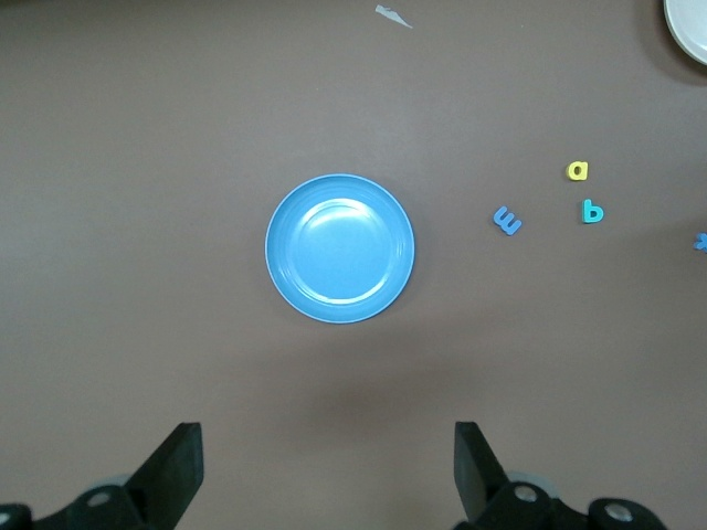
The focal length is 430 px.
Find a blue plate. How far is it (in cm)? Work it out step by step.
Location: (339, 240)
Endpoints: (265, 248), (413, 248)
Size in the image = 413 - 265 = 148 px
True size ≈ 19.8 cm
Depth = focal length × true size / size in the image = 430 × 19.8 / 148 = 57.5 cm
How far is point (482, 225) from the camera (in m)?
0.583
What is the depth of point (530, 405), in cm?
60.2
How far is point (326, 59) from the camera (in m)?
0.570
